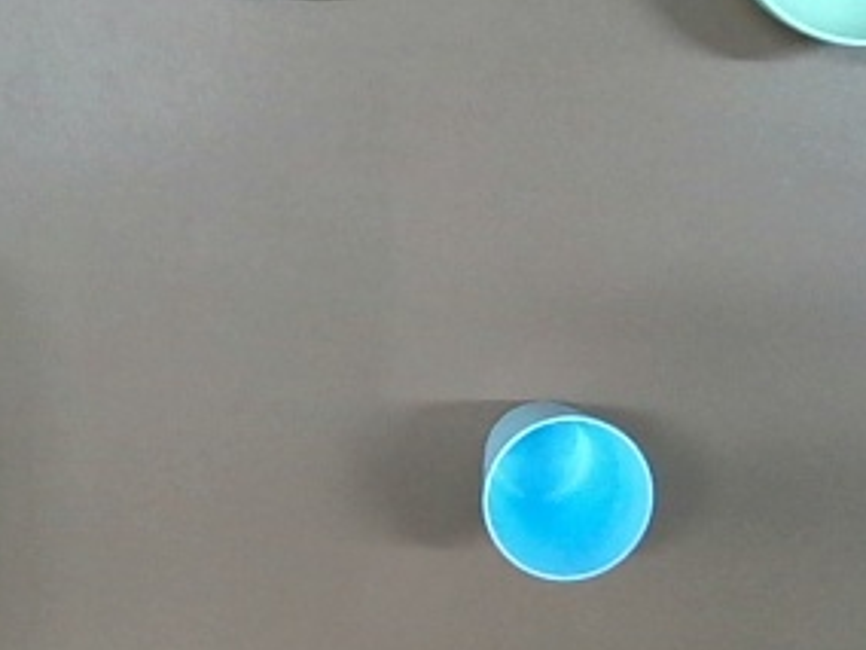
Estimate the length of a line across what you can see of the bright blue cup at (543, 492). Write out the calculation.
Actual size ≈ 8.1 cm
Endpoints: (483, 492), (654, 492)
Apparent size = 654 - 483 = 171 px
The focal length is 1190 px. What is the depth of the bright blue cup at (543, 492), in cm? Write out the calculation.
Depth = focal length · actual size / apparent size = 1190 · 8.1 / 171 = 56.4 cm
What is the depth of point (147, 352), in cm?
61.1
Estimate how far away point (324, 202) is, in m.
0.597
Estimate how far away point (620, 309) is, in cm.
60.5
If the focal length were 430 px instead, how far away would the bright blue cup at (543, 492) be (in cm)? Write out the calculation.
Depth = focal length · actual size / apparent size = 430 · 8.1 / 171 = 20.4 cm
